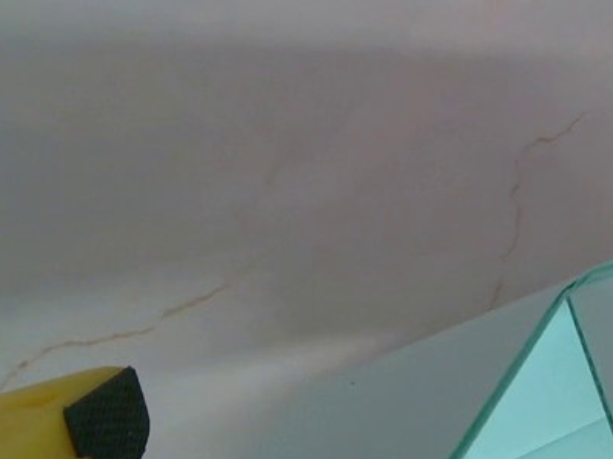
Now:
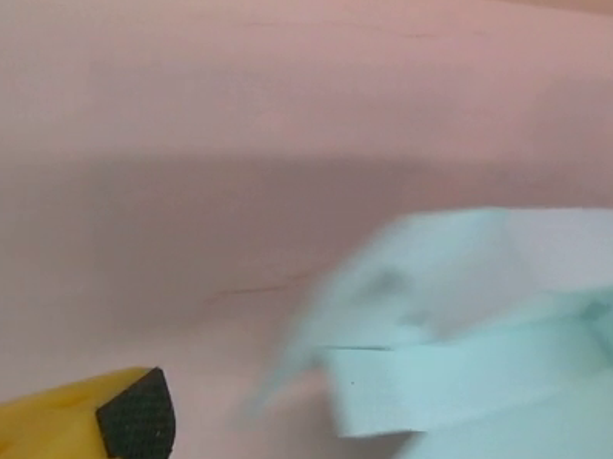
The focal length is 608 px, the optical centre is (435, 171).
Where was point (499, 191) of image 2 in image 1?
[487, 145]
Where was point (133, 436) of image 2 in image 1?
on the gripper
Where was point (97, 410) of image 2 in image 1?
on the gripper
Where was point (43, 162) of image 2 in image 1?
out of view
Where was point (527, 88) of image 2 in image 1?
out of view
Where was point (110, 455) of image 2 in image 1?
on the gripper
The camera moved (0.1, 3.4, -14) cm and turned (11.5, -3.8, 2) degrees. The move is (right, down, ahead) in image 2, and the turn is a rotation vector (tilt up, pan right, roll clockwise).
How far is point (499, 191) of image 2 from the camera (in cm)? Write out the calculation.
Same point in image 1: (487, 145)
Lens distortion: small
Corrected for the turn = (487, 145) rotated by (-11.5, 3.8, -2) degrees = (530, 266)
Parallax in y = 266 − 191 = 75 px
Pixels from centre = 266 − 171 = 95 px
Depth = (focal length × move down − pixels from centre × move ahead) / parallax = (608 × 3.4 − 95 × (-14)) / 75 = (2067.2 − (-1330)) / 75 = 3397.2 / 75 = 45.3 cm
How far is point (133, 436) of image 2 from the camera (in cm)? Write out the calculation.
Same point in image 1: it moves with the camera, so can't triangulate
Depth ≈ 8.4 cm
